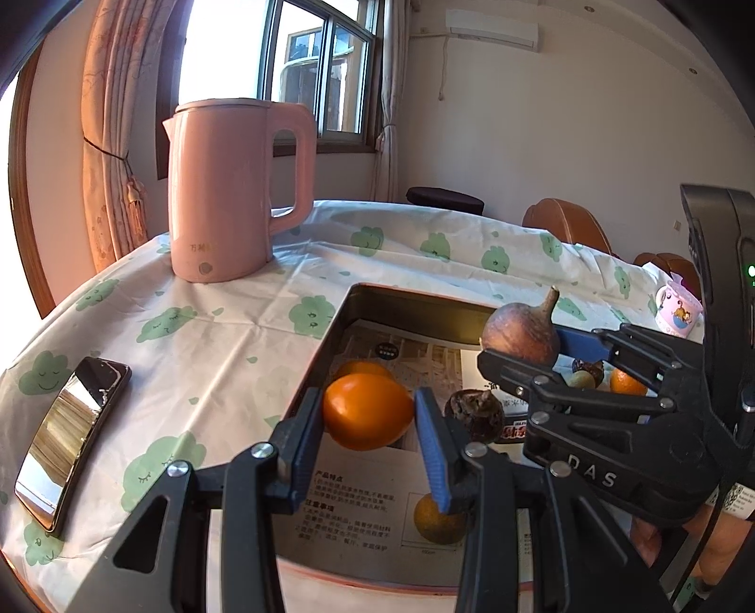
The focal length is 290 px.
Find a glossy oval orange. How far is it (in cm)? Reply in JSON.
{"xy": [368, 411], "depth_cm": 10.4}
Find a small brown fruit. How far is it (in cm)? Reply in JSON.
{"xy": [520, 330], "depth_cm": 13.9}
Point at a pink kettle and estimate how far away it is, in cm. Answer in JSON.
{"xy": [221, 220], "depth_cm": 27.7}
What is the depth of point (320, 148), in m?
1.476
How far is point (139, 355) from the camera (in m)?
0.193
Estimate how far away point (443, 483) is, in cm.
6.7
